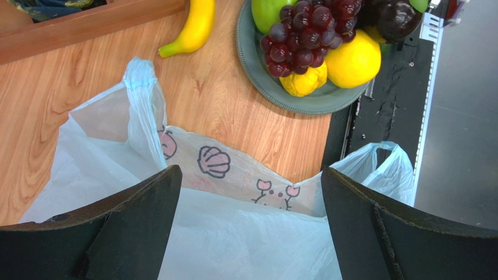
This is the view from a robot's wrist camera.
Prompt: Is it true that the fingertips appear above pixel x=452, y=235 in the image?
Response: yes

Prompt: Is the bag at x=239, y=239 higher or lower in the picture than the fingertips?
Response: lower

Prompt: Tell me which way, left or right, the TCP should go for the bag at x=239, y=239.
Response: left

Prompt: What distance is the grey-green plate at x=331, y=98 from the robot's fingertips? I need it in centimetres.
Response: 26.6

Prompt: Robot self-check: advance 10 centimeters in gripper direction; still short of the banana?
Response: yes

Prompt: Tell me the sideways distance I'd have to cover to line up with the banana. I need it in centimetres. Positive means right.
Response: -8.0

